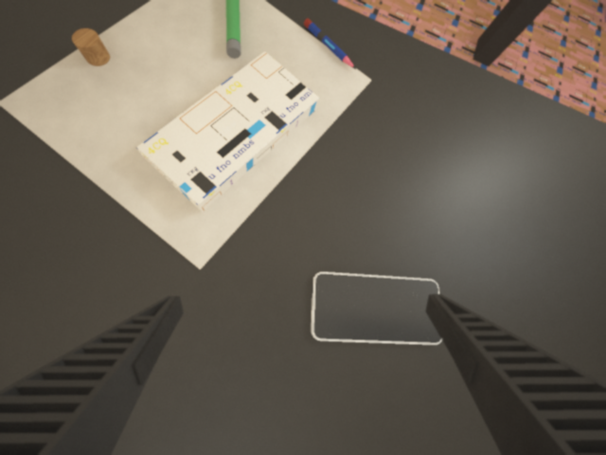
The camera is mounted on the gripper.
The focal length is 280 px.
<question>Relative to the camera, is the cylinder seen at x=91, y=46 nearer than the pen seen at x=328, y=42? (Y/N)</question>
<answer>Y.</answer>
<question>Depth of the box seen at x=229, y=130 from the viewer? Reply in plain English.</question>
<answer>The camera's distance to the box seen at x=229, y=130 comes out to 33.5 cm.</answer>
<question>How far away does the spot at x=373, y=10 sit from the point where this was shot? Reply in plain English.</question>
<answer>The spot at x=373, y=10 is at a depth of 152.2 cm.</answer>
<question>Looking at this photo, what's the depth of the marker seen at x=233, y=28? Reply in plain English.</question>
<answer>The photo places the marker seen at x=233, y=28 at a depth of 38.2 cm.</answer>
